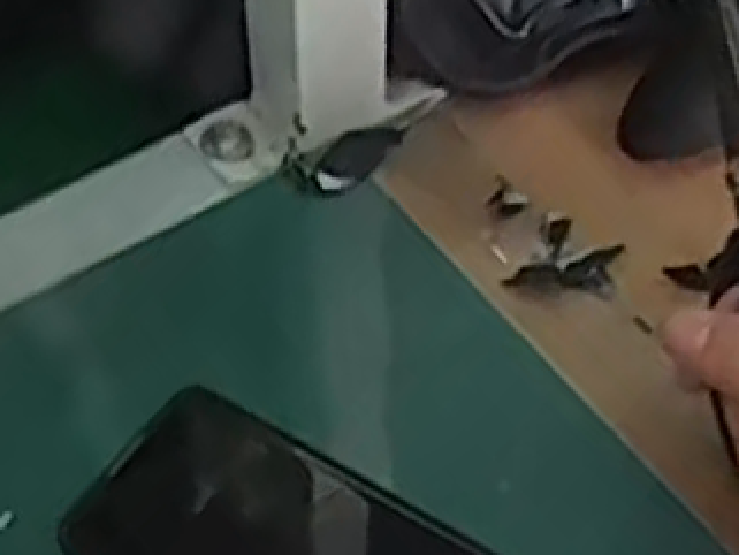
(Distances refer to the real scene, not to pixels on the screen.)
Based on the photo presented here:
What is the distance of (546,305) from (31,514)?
0.655ft

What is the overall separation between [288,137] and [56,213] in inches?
3.84

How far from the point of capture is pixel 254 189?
587mm

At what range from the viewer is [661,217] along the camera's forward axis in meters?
0.568

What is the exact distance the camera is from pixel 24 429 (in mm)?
515

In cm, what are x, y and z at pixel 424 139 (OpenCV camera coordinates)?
(2.2, -5.5, 60.5)

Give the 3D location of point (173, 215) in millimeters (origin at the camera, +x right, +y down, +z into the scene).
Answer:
(-76, -24, 575)

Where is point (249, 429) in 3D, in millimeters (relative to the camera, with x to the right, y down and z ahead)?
(-40, 51, 494)

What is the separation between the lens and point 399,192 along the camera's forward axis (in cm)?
59.0

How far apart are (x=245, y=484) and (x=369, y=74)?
0.611 feet

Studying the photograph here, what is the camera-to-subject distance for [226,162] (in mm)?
592

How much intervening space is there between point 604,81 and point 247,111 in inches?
5.88

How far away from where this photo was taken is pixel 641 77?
2.015 feet

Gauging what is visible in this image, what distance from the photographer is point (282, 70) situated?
0.586m

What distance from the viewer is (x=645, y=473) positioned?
499 mm

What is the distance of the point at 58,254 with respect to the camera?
556mm
